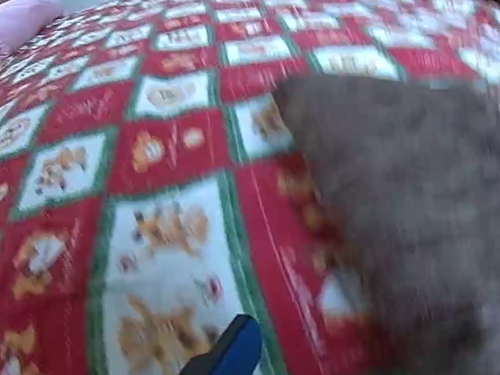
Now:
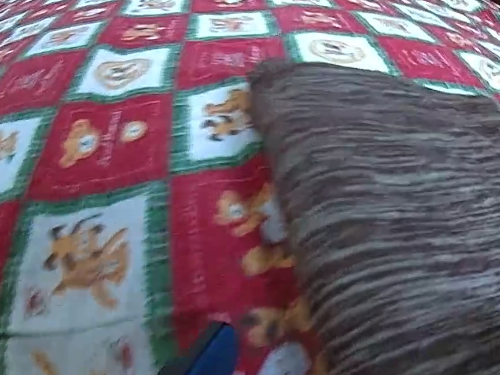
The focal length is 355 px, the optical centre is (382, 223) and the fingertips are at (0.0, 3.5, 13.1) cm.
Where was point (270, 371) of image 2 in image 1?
[333, 289]
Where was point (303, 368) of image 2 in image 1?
[359, 286]
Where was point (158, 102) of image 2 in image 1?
[209, 115]
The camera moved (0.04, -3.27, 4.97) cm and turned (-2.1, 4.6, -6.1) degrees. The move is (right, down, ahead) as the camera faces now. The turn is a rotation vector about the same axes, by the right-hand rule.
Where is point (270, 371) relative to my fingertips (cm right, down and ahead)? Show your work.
Match in image 1: (333, 289)
Lens distortion: too large to triangulate
Depth by eye ≈ 12.1 cm
Right of the camera ≈ -4.2 cm
Down from the camera ≈ 5.6 cm
Offset = (right, down, depth) - fingertips = (-4.2, 5.6, 12.1) - (0.0, 3.5, 13.1) = (-4.2, 2.1, -1.0) cm
If I closed now, would that point be between the fingertips? no
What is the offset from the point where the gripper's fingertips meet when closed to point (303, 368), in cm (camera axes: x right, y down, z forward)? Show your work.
Match in image 1: (359, 286)
Lens distortion: too large to triangulate
Depth by eye ≈ 12.6 cm
Right of the camera ≈ -3.0 cm
Down from the camera ≈ 5.6 cm
Offset = (right, down, depth) - fingertips = (-3.0, 5.6, 12.6) - (0.0, 3.5, 13.1) = (-3.0, 2.1, -0.5) cm
If I closed now, would that point be between the fingertips? no
